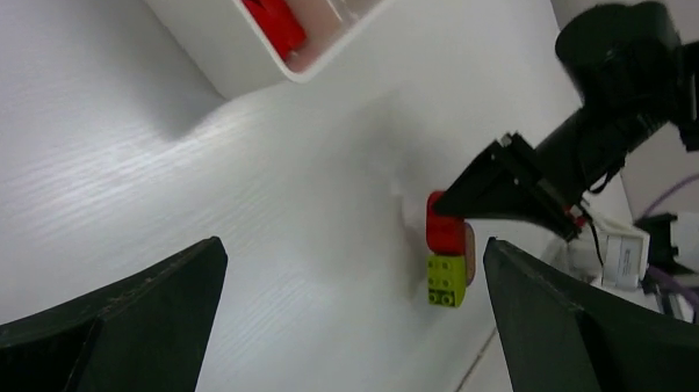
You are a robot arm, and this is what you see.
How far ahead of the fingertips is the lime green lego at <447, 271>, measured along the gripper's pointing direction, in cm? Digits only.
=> 13.5
